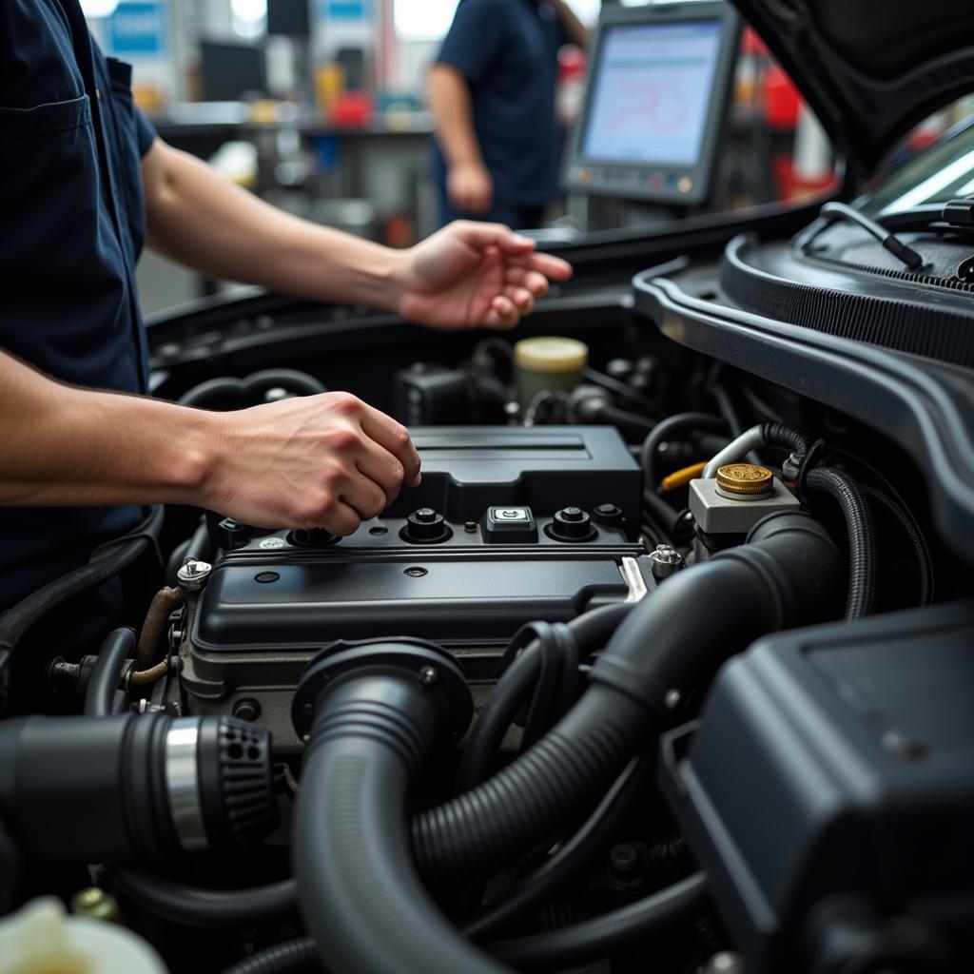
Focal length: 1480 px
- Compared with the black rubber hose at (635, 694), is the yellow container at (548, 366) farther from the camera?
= Yes.
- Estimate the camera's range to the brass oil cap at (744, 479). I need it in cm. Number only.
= 112.7
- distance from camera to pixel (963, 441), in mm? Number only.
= 900
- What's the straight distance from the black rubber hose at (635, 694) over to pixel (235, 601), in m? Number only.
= 0.309
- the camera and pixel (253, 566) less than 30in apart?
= No.
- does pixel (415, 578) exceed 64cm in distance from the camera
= Yes.
